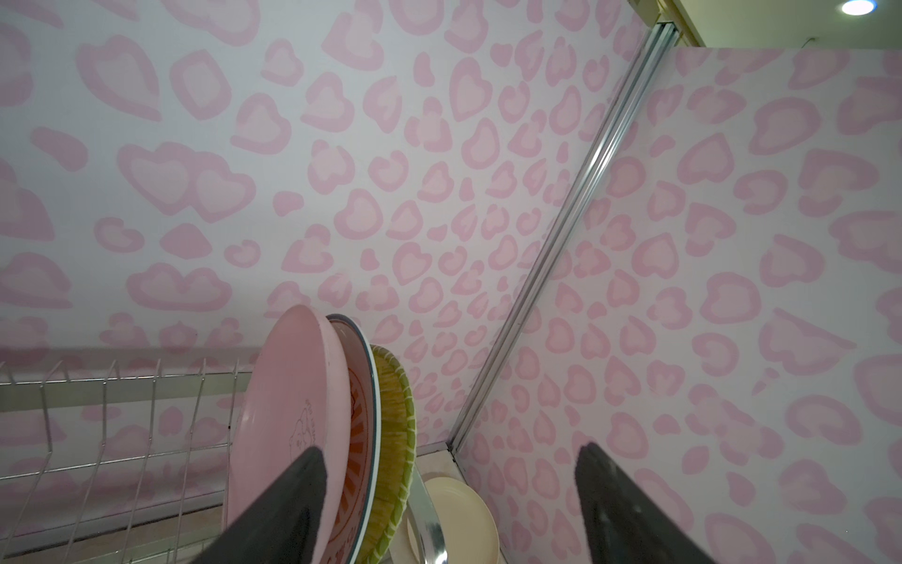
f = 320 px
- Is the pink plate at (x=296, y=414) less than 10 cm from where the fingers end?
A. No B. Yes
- A
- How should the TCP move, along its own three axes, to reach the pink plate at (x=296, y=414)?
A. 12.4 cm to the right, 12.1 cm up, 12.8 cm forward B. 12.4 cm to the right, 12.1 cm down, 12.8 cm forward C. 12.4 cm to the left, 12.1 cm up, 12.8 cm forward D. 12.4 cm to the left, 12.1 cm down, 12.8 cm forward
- D
